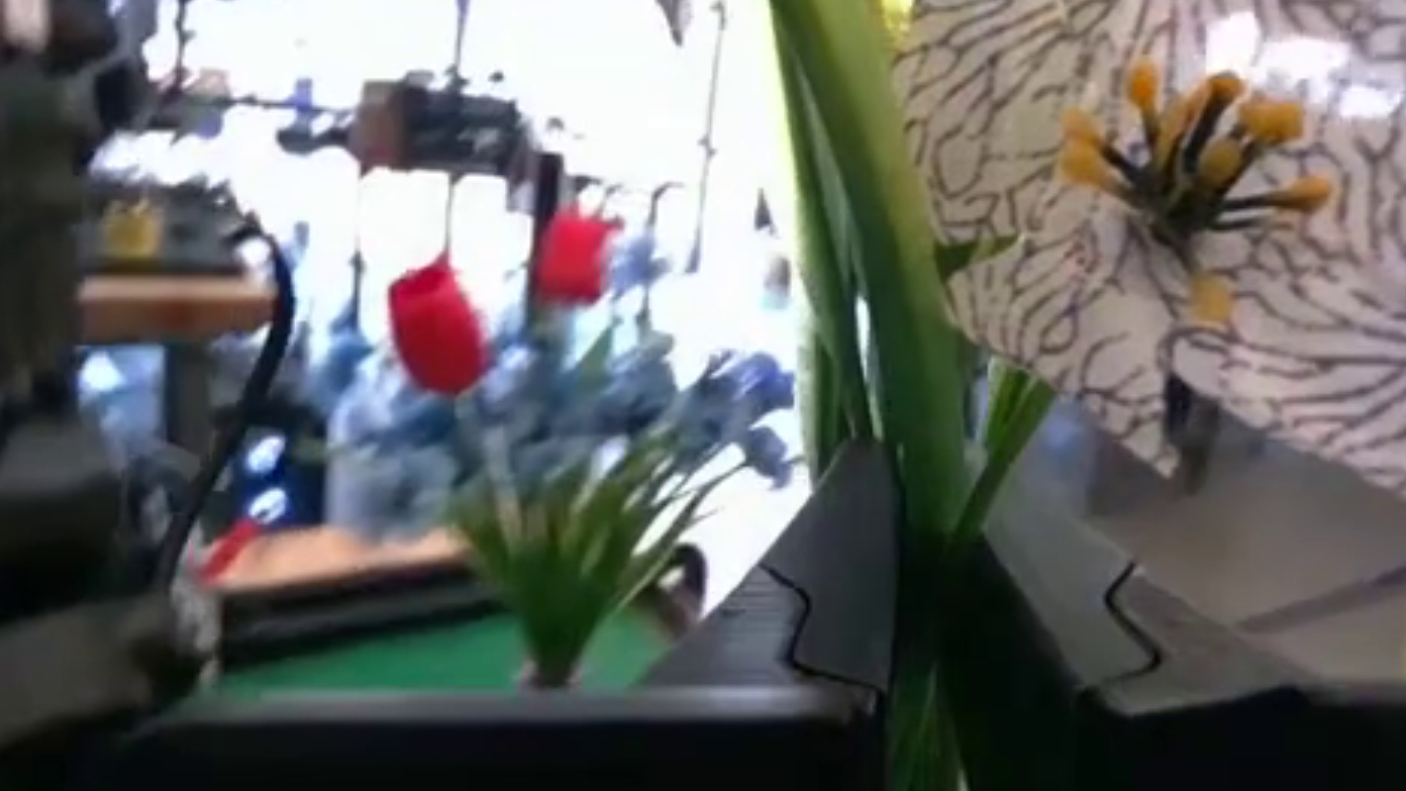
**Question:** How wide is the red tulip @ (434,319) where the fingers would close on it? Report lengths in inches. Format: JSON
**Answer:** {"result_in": 1.3}

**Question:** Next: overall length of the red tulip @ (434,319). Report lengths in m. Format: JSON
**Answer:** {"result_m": 0.050}

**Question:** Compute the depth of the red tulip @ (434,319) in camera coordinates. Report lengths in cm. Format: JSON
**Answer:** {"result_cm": 37.8}

